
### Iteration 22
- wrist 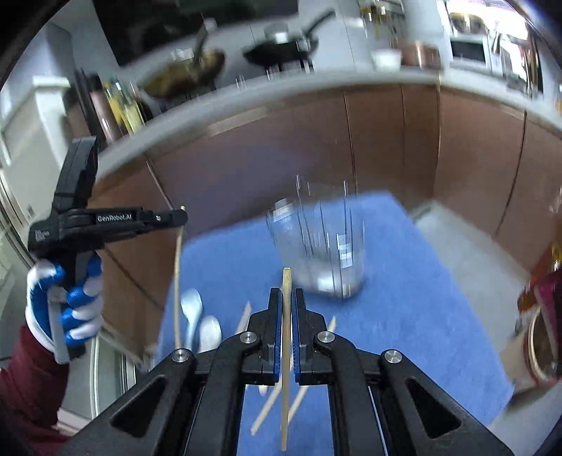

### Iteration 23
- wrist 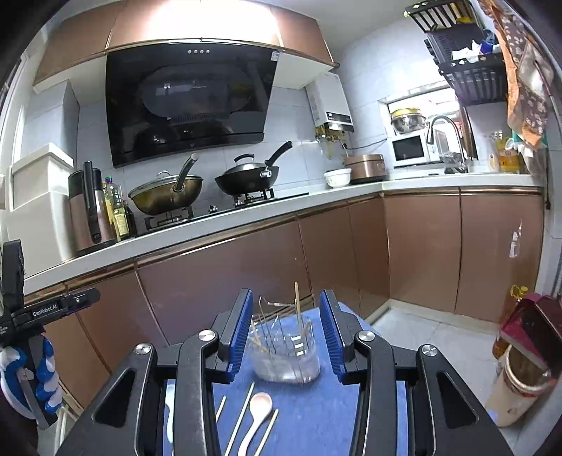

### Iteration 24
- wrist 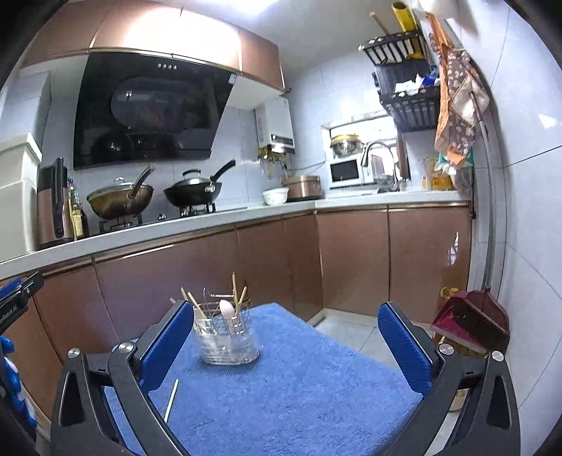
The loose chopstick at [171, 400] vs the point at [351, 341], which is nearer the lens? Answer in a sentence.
In this photo, of the loose chopstick at [171, 400] and the point at [351, 341], the one closer to the camera is the loose chopstick at [171, 400].
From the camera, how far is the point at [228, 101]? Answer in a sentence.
Seen from the camera, the point at [228, 101] lies at a depth of 135.8 centimeters.
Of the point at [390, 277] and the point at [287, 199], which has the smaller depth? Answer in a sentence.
Comparing how far the point at [390, 277] and the point at [287, 199] are from the camera, the nearer is the point at [390, 277].
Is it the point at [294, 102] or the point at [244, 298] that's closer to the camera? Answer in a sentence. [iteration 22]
For the point at [294, 102] versus the point at [244, 298], closer to the camera is the point at [244, 298].
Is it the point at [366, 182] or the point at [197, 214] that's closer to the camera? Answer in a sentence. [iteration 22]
Of the two, the point at [366, 182] and the point at [197, 214], the one nearest the camera is the point at [197, 214].
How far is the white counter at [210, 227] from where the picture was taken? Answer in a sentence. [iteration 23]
The z-distance from the camera to the white counter at [210, 227] is 61.1 centimeters.
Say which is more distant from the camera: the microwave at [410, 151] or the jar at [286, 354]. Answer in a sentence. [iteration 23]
For the microwave at [410, 151] versus the jar at [286, 354], the deeper object is the microwave.
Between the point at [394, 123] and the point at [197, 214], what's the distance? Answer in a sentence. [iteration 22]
The estimated distance from the point at [197, 214] to the point at [394, 123] is 75.7 centimeters.
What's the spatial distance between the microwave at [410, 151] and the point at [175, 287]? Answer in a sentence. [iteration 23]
The Euclidean distance from the microwave at [410, 151] to the point at [175, 287] measures 164.9 centimeters.
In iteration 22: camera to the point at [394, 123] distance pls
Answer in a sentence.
The camera sees the point at [394, 123] at a depth of 65.9 centimeters.
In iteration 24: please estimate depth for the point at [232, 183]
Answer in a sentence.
The camera is separated from the point at [232, 183] by 152.5 centimeters.
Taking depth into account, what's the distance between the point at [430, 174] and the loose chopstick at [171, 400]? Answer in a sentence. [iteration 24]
As the crow flies, the point at [430, 174] to the loose chopstick at [171, 400] is 170.8 centimeters.
